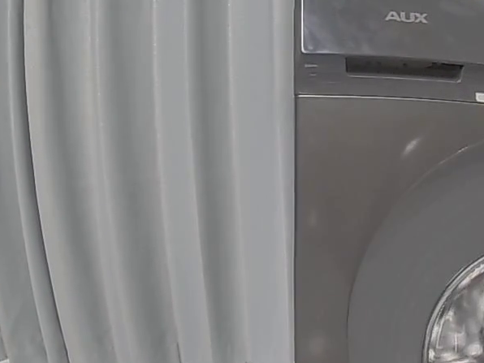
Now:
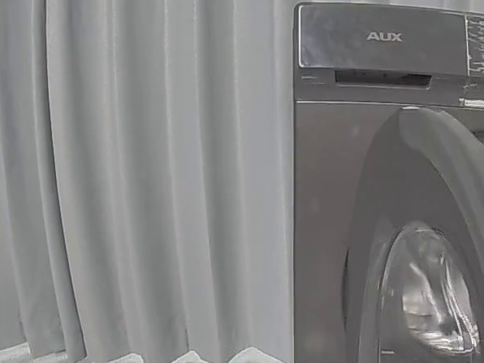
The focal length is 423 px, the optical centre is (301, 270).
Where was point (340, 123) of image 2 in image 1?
[352, 122]
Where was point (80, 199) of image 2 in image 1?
[62, 206]
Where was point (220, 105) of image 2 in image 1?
[213, 103]
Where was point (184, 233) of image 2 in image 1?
[174, 243]
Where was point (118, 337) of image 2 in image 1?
[105, 354]
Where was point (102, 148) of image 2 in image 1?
[85, 150]
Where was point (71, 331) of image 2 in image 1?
[54, 347]
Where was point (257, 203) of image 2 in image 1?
[253, 210]
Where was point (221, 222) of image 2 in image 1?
[214, 231]
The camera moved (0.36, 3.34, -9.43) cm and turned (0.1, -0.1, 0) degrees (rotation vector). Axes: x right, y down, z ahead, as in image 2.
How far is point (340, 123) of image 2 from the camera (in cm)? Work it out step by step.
Same point in image 1: (352, 122)
Lens distortion: too large to triangulate
Depth ~ 51.2 cm
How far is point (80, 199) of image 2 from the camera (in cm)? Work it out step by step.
Same point in image 1: (62, 206)
Lens distortion: too large to triangulate
Depth ~ 103.7 cm
